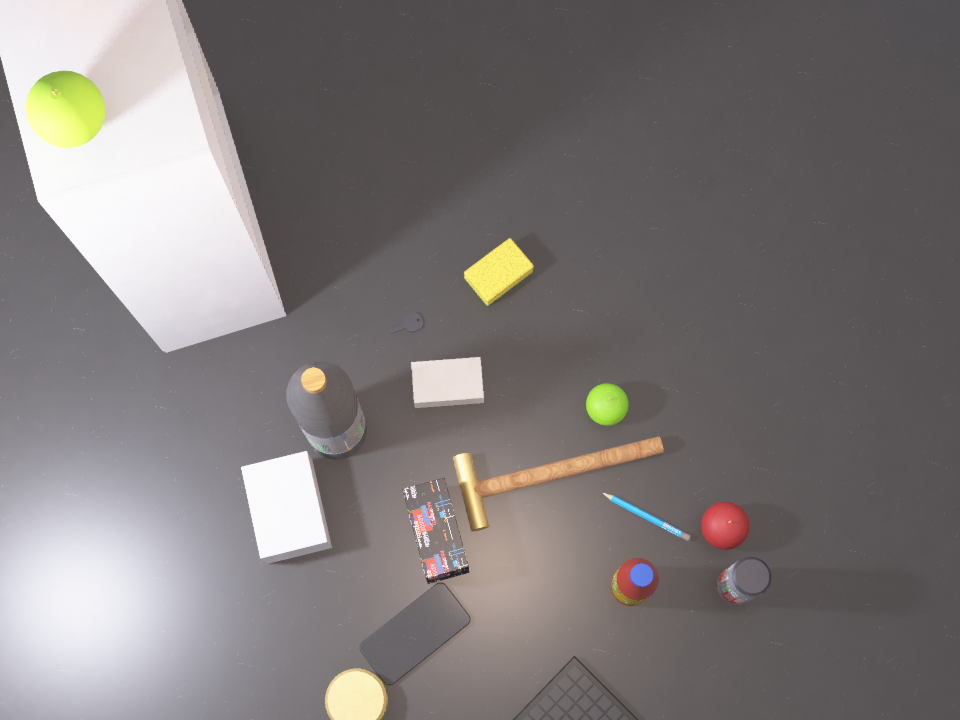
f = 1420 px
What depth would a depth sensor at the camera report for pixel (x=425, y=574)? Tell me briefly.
The camera is separated from pixel (x=425, y=574) by 1.95 meters.

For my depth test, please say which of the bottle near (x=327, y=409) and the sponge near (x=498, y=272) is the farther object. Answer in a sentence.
Between the bottle near (x=327, y=409) and the sponge near (x=498, y=272), the greater distance from the camera belongs to the sponge.

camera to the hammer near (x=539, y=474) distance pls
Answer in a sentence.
The distance from the camera to the hammer near (x=539, y=474) is 2.04 meters.

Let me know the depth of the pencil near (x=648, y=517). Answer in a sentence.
The image puts the pencil near (x=648, y=517) at a depth of 2.04 meters.

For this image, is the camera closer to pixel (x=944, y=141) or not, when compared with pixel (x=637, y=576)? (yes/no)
No

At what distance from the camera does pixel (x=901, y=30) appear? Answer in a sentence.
Relative to the camera, pixel (x=901, y=30) sits at a depth of 2.24 meters.

